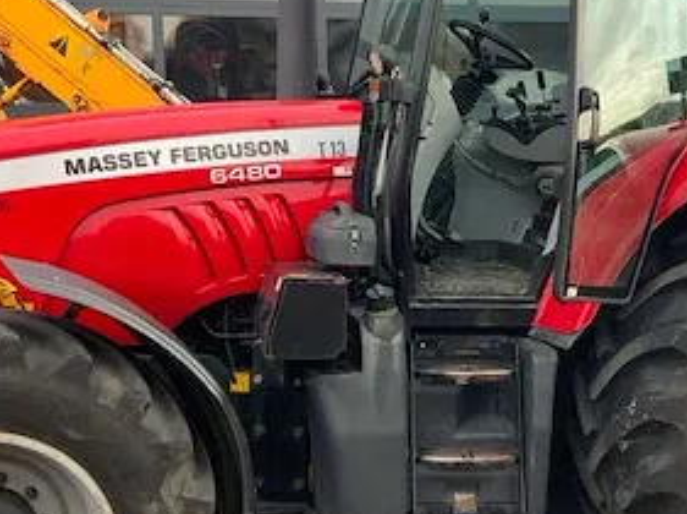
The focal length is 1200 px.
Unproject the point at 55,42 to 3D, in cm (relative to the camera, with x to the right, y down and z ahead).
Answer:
(-130, -97, 565)

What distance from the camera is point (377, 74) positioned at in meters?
3.91

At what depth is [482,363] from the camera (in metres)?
3.77

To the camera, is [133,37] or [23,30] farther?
[133,37]

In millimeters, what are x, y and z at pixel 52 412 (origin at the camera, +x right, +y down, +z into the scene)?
(-759, 409, 3248)

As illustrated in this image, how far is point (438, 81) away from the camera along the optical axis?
3.94 meters

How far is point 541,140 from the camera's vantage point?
4.09 metres

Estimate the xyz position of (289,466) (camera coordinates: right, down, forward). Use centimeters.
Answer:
(-17, 68, 392)

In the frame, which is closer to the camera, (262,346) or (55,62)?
(262,346)

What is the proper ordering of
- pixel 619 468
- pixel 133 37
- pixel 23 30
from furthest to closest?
pixel 133 37, pixel 23 30, pixel 619 468

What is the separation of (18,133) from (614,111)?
6.09 ft

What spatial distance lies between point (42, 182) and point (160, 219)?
368mm

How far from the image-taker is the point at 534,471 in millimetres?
3673

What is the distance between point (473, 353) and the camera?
12.5 ft

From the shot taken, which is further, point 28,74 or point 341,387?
point 28,74

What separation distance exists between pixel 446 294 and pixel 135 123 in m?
1.13

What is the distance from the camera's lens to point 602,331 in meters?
3.69

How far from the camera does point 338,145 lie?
159 inches

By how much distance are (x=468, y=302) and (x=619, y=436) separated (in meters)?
0.67

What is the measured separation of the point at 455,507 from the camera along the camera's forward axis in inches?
146

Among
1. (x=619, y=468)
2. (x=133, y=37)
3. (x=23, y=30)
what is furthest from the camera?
(x=133, y=37)

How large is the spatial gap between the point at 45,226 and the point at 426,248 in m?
1.20

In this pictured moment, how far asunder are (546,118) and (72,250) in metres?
1.64
